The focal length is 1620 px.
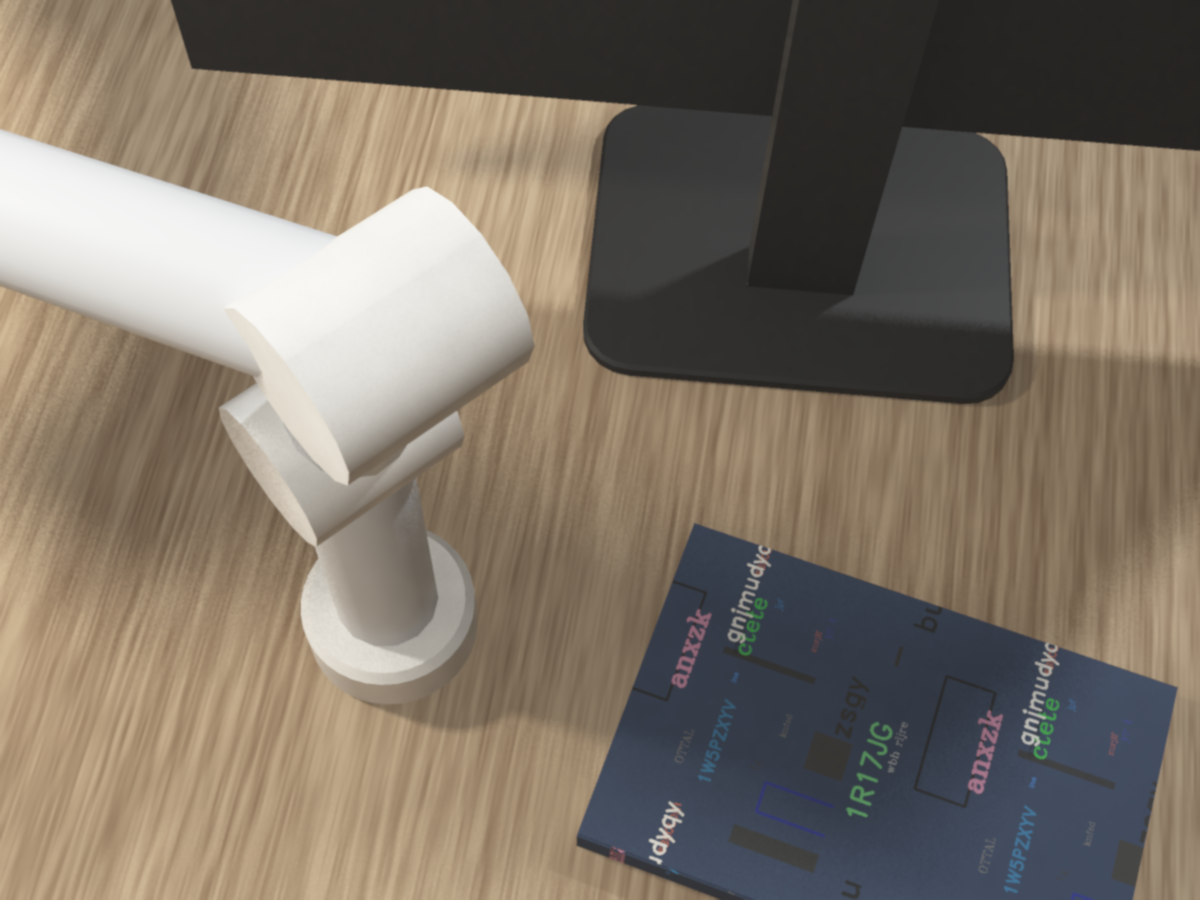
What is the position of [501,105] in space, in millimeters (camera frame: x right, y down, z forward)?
(-55, -192, 902)

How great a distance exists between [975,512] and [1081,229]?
0.18m

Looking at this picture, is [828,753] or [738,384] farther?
[738,384]

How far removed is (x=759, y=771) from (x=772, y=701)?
0.108 ft

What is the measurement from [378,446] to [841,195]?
1.258 ft

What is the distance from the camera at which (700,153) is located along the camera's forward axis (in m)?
0.88

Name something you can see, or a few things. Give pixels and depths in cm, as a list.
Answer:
- monitor [823, 161]: 74.2 cm

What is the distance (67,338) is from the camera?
82.8 centimetres

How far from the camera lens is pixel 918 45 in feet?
2.20

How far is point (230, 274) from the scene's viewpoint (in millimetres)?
452

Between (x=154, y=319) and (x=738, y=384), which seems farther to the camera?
(x=738, y=384)

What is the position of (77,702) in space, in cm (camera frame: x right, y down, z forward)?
(-23.8, 11.5, 74.0)

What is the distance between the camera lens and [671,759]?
714mm

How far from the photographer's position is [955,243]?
33.60 inches

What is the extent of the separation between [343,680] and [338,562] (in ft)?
0.33

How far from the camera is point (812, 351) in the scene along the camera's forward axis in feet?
2.69

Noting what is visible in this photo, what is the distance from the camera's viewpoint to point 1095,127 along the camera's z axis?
2.444 feet
